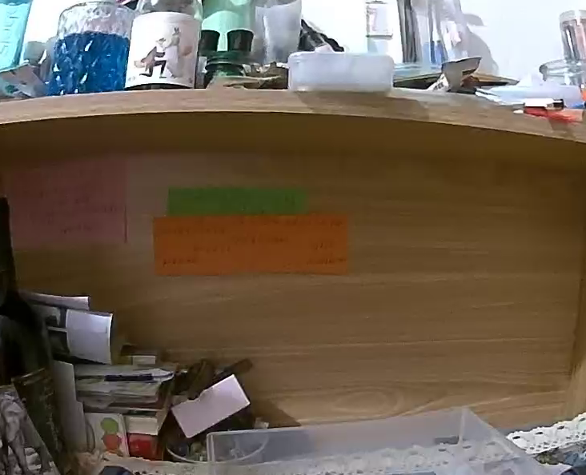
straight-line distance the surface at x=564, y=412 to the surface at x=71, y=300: 24 in.
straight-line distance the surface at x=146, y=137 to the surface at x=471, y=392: 18 in.
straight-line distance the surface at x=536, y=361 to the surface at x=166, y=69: 21 in.
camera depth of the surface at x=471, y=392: 22 in.
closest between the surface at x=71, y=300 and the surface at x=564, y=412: The surface at x=71, y=300.
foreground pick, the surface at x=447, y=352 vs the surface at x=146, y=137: The surface at x=146, y=137.
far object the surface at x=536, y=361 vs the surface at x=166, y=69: The surface at x=536, y=361.
